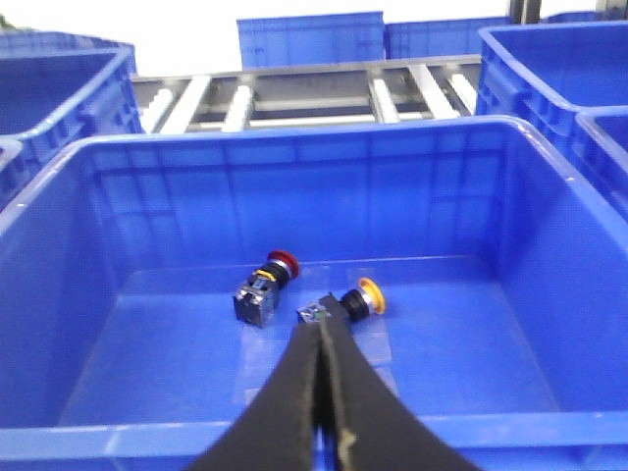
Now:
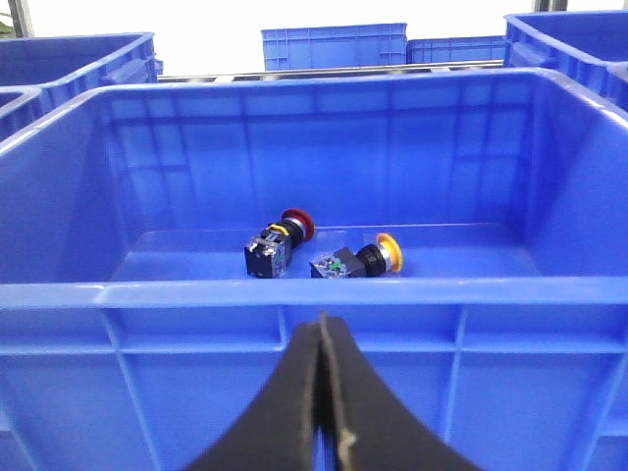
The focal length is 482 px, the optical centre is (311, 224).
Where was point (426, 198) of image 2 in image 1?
[405, 235]
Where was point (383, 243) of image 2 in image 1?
[365, 288]
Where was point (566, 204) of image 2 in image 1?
[536, 257]
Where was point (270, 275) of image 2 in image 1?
[258, 321]
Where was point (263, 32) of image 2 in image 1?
[238, 22]
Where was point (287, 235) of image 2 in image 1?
[274, 280]
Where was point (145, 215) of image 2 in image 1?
[132, 256]
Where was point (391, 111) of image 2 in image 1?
[370, 158]
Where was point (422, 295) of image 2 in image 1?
hidden
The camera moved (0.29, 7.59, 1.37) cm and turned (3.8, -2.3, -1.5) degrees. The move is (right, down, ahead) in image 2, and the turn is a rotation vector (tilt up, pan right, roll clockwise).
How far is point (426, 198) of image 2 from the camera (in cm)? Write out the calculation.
In image 1: (405, 235)
Lens distortion: small
Corrected for the turn = (405, 235) rotated by (-3.8, 2.3, 1.5) degrees = (425, 270)
Parallax in y = 270 − 198 = 72 px
Pixels from centre = 270 − 224 = 46 px
Depth = (focal length × move down − pixels from centre × move ahead) ÷ parallax = (482 × 7.59 − 46 × 1.37) ÷ 72 = (3658.38 − 63.02) ÷ 72 = 3595.36 ÷ 72 = 49.9 cm
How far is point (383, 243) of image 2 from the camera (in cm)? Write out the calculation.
In image 1: (365, 288)
Lens distortion: small
Corrected for the turn = (365, 288) rotated by (-3.8, 2.3, 1.5) degrees = (383, 323)
Parallax in y = 323 − 243 = 80 px
Pixels from centre = 323 − 224 = 99 px
Depth = (focal length × move down − pixels from centre × move ahead) ÷ parallax = (482 × 7.59 − 99 × 1.37) ÷ 80 = (3658.38 − 135.63) ÷ 80 = 3522.75 ÷ 80 = 44.0 cm
